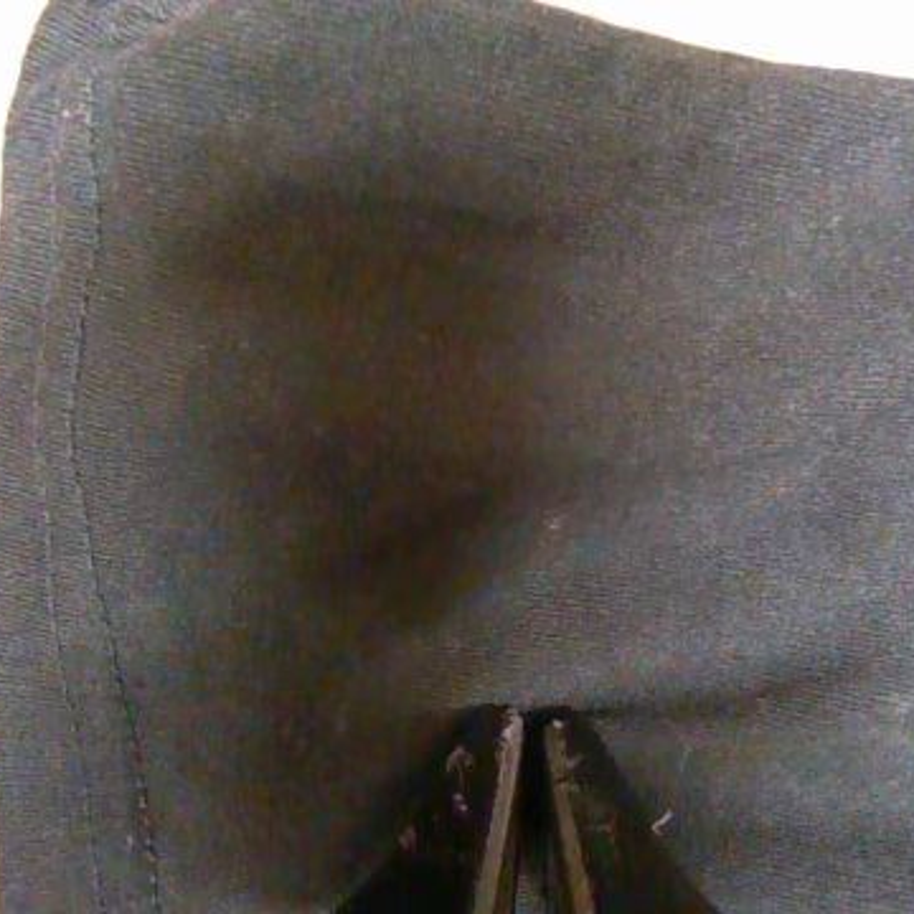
**Question:** With a tolerance of 0.02 metres, is the gripper pointed at the black fabric near (737, 382)? Yes or no?
**Answer:** No

